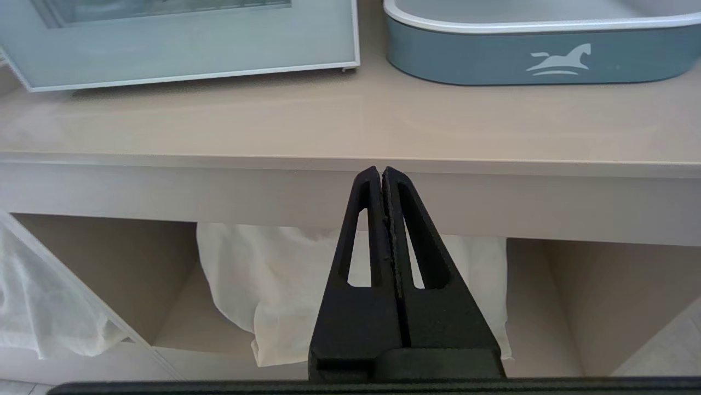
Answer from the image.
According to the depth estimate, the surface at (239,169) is 32 cm from the camera.
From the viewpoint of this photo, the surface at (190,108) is 37 cm away.
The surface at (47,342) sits 73 cm from the camera.
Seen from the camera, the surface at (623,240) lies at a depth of 34 cm.
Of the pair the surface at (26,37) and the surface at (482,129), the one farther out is the surface at (26,37).
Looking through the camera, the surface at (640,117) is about 31 cm away.
